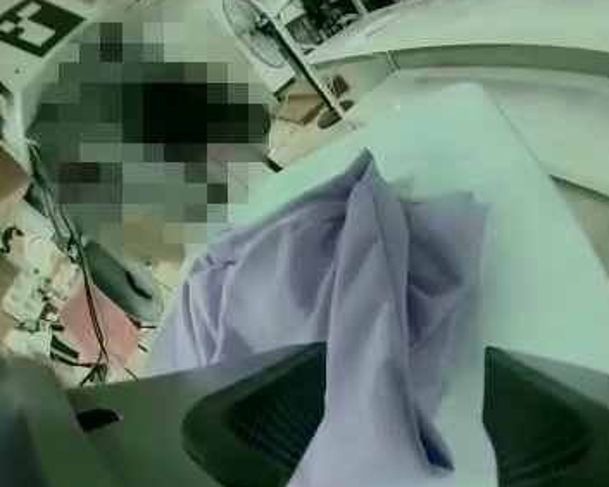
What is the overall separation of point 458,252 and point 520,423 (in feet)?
0.42

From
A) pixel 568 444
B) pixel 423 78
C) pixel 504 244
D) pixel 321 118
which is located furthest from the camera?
pixel 321 118

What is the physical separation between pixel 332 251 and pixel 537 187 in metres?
0.18

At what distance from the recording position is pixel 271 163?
5.616 feet

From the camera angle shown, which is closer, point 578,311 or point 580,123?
point 578,311

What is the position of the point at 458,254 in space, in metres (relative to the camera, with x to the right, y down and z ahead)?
(0.104, 0.009, 0.158)

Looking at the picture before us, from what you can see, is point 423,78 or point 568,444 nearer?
point 568,444

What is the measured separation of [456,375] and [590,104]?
1108 mm

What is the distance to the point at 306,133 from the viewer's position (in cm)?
258.9

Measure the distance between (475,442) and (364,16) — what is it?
2.06 metres

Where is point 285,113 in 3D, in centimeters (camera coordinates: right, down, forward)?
(-32.6, -169.8, 333.8)

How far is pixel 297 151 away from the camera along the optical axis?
2454mm

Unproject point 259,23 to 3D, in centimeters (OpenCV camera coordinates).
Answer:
(-49.5, -172.2, 179.4)

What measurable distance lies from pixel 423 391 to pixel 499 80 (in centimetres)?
139.7

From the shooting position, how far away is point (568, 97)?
21.52 inches

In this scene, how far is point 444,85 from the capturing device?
1.14 metres

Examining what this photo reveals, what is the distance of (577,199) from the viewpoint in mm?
538

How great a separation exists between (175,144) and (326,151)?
0.29m

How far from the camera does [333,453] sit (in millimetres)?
143

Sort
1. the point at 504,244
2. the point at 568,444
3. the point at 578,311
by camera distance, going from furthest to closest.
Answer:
the point at 504,244
the point at 578,311
the point at 568,444

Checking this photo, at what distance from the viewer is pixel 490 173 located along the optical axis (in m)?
0.17

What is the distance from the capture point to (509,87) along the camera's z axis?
2.589ft

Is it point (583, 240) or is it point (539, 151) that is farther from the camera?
point (539, 151)
